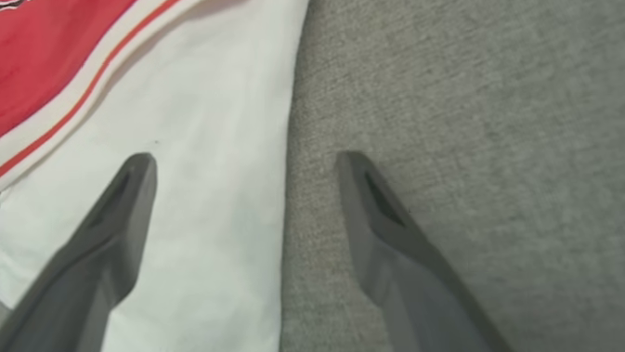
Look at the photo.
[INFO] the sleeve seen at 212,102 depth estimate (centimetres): 11.9
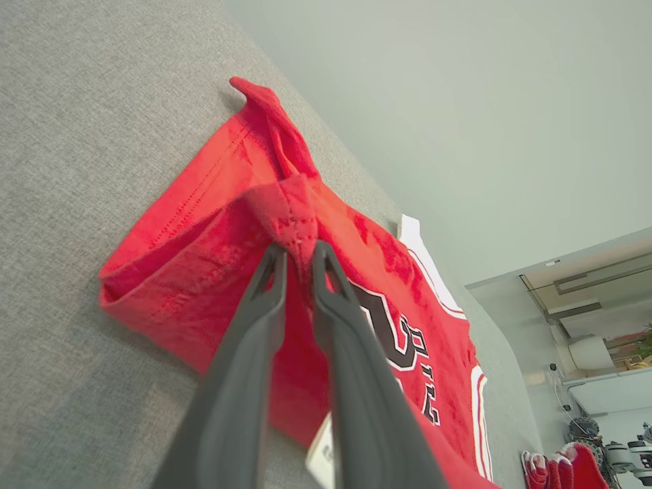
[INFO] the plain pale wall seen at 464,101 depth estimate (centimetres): 63.3
